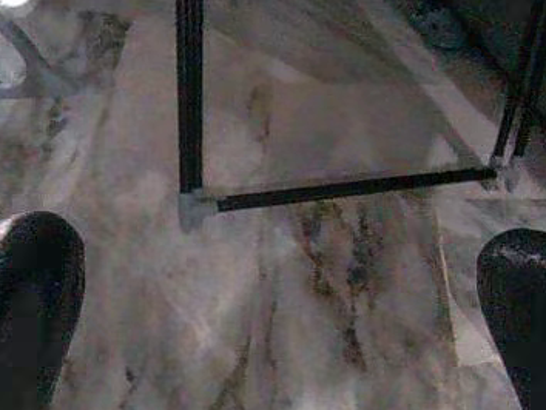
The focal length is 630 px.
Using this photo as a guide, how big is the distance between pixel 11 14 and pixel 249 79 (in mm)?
443

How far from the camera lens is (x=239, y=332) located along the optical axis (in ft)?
2.82

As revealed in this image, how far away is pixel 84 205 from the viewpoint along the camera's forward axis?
0.93 metres

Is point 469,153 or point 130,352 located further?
point 469,153

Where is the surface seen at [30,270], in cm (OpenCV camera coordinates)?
(-3.0, 0.8, 7.6)

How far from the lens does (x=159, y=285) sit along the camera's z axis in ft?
2.88

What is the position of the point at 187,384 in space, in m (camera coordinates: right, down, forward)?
(-0.110, 0.232, 0.796)

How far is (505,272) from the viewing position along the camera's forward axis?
0.296 ft

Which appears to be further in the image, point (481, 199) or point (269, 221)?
point (481, 199)

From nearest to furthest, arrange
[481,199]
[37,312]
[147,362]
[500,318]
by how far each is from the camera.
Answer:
[37,312]
[500,318]
[147,362]
[481,199]

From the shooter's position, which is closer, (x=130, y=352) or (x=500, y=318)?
(x=500, y=318)

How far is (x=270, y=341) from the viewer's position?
0.86m

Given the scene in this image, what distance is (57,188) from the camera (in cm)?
94.2

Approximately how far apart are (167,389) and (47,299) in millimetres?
749

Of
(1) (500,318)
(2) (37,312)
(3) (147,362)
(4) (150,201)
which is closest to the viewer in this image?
(2) (37,312)

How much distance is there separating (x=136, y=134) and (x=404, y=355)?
0.55m

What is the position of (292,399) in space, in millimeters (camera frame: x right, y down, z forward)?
(25, 256, 815)

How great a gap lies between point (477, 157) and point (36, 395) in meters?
1.19

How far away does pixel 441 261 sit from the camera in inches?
40.06

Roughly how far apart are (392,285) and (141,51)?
25.13 inches

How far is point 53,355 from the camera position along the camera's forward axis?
0.283 ft

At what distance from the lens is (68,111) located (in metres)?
1.05

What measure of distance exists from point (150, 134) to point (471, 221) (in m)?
0.57
